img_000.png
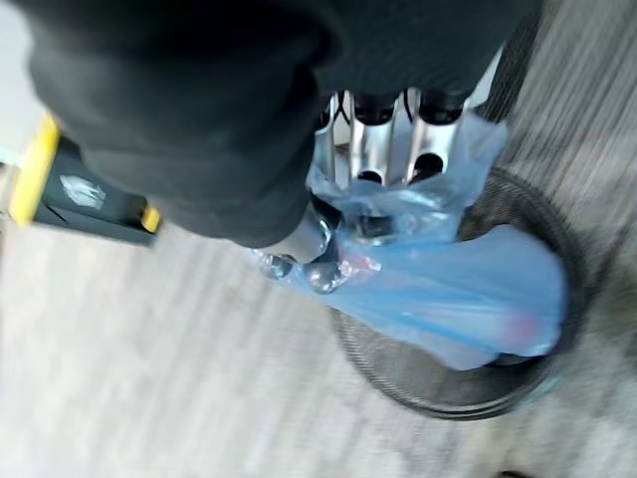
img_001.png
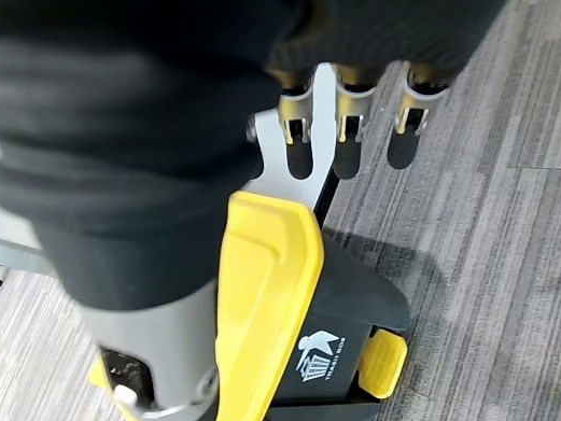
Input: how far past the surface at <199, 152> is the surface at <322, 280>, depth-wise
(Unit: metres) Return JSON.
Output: {"answer_m": 0.316}
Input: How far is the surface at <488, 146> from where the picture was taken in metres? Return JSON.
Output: {"answer_m": 0.681}
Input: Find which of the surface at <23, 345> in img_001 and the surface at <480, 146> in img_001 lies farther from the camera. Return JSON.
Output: {"answer": "surface at <23, 345> in img_001"}
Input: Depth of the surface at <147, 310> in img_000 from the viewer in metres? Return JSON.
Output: {"answer_m": 1.023}
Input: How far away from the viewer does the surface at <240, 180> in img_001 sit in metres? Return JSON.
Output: {"answer_m": 0.068}
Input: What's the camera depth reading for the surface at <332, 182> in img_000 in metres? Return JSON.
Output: {"answer_m": 0.120}
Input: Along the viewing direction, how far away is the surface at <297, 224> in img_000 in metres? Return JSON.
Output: {"answer_m": 0.089}
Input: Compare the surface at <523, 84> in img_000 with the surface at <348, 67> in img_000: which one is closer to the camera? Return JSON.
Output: {"answer": "surface at <348, 67> in img_000"}
